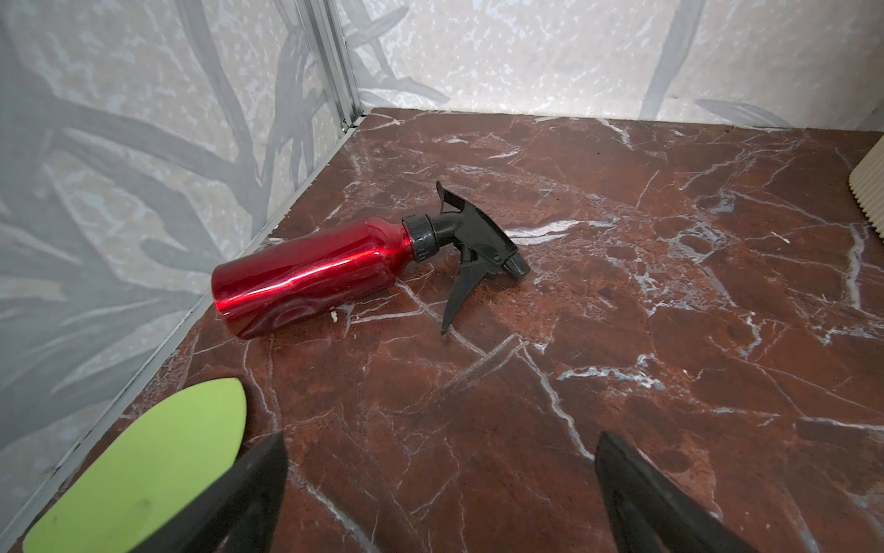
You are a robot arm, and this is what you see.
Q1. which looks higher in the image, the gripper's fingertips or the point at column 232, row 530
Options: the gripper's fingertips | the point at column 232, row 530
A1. the gripper's fingertips

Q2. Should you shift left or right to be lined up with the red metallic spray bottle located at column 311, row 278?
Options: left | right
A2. left

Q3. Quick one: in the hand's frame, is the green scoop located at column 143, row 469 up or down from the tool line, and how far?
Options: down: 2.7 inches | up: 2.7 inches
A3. down: 2.7 inches

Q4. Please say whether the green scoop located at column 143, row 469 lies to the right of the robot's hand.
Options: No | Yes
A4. No

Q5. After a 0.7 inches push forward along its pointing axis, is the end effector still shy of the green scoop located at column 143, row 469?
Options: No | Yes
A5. Yes

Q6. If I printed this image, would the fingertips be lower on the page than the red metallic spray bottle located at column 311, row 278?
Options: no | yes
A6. yes

